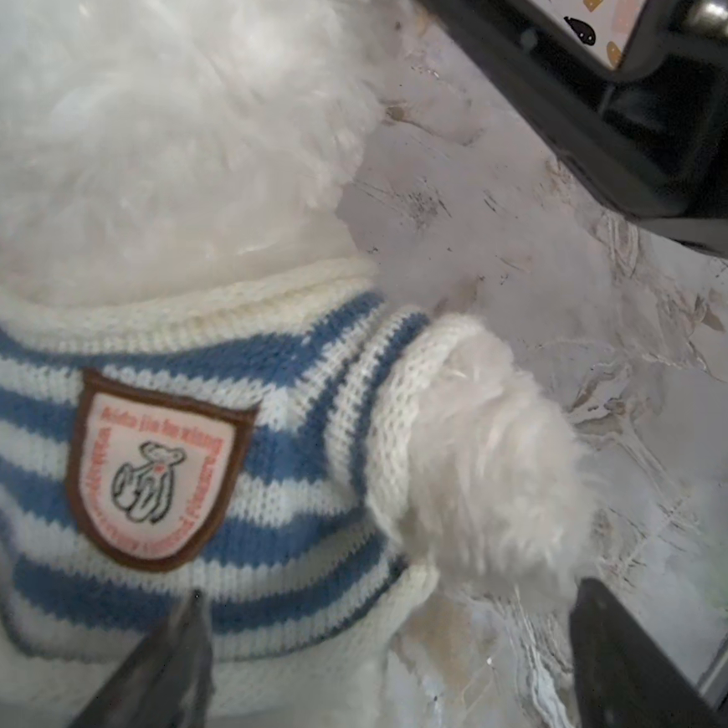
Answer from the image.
To fit around the small badge, the fingers should spread 3.4 cm.
The small badge has a depth from the camera of 11.2 cm.
